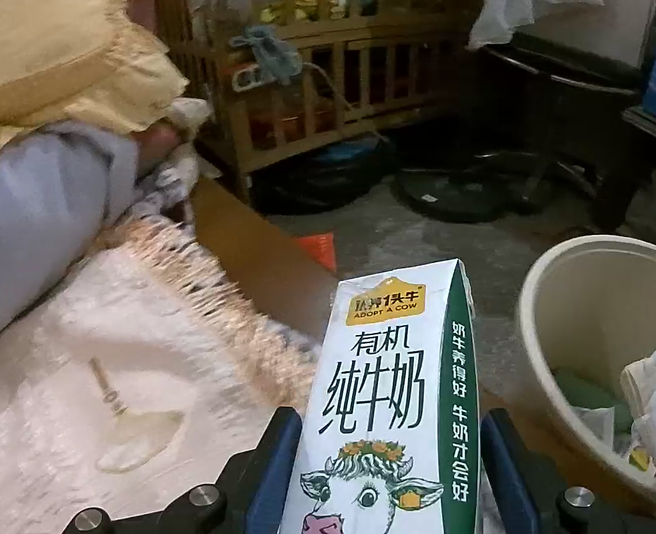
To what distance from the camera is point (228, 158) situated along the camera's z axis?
100.6 centimetres

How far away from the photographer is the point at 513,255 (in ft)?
3.261

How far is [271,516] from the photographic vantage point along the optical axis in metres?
0.081

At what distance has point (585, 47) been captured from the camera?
848 mm

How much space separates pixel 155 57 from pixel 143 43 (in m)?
0.029

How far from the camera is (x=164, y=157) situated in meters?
0.422

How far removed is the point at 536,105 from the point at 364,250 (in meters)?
0.772

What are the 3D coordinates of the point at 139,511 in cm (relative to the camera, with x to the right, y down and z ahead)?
(-11.4, 13.2, 18.7)

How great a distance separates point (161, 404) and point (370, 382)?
181 mm

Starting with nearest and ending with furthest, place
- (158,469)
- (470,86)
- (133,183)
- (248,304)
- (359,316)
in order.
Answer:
1. (359,316)
2. (158,469)
3. (248,304)
4. (133,183)
5. (470,86)

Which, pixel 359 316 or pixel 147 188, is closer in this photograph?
pixel 359 316

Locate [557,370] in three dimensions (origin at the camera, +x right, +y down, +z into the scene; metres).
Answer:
(0.271, 0.119, 0.423)

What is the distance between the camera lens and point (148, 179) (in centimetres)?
40.1

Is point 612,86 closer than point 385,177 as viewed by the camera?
Yes

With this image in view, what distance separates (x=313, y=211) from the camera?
3.814 feet

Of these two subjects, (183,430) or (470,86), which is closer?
(183,430)

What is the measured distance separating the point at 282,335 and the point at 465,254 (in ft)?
2.798

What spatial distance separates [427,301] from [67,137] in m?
0.346

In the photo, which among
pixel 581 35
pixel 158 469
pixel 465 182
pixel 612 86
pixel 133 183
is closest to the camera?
pixel 158 469

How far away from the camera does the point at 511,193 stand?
114.9 cm

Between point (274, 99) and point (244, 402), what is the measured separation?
2.792 feet

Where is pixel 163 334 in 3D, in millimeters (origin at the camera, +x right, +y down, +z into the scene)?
(-112, 42, 259)

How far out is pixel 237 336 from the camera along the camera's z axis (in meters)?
0.253
